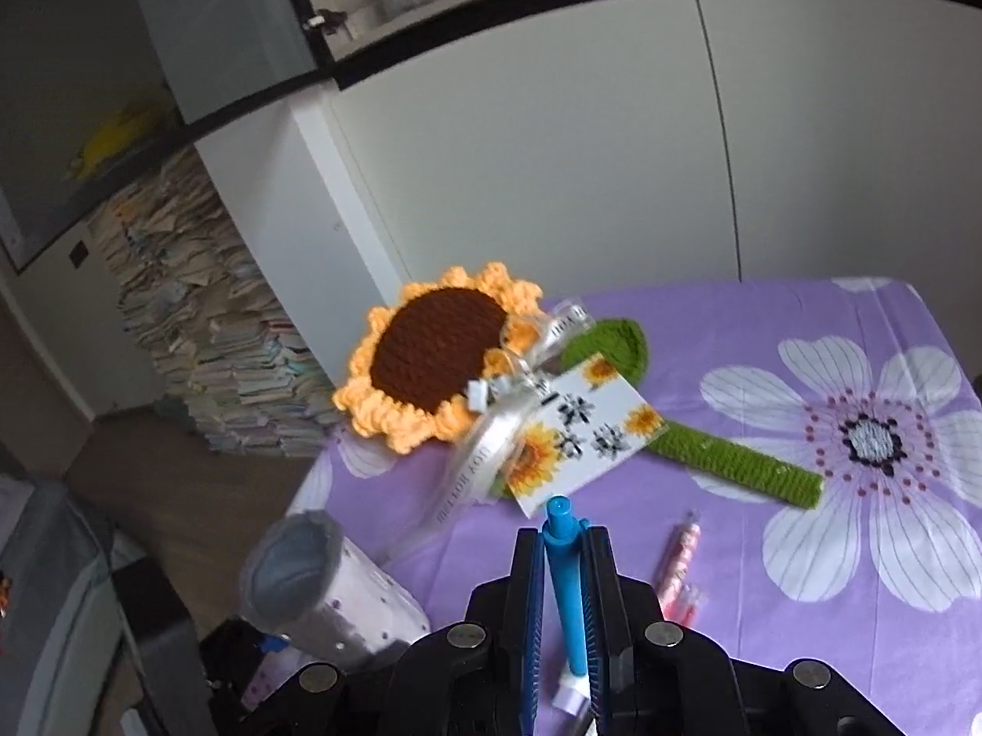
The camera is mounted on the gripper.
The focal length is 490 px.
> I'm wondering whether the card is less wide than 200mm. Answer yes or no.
yes
